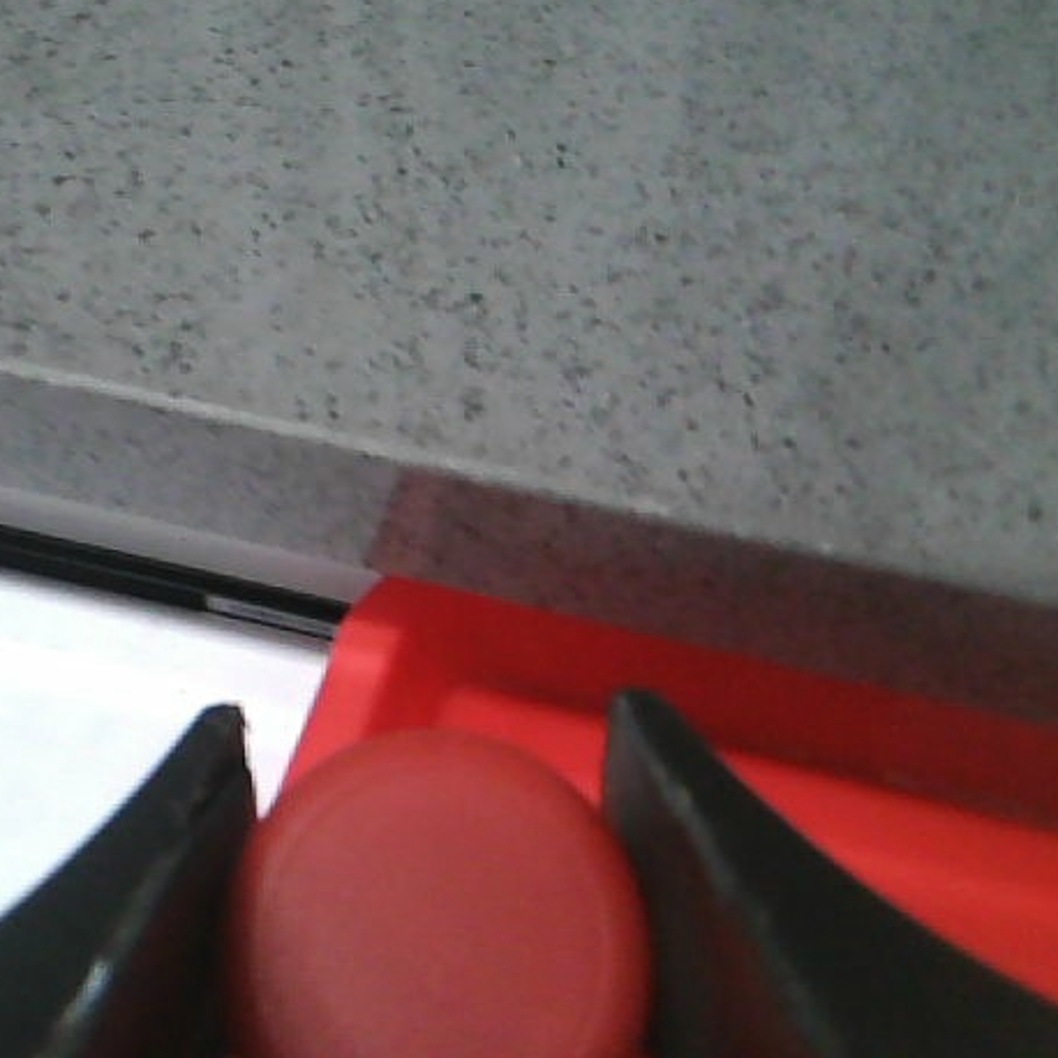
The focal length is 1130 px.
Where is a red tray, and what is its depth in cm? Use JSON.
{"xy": [1010, 832], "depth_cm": 25.8}
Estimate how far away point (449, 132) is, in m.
0.271
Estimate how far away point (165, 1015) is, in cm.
8.2
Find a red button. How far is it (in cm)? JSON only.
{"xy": [435, 902], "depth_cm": 9.1}
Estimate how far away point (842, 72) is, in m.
0.293
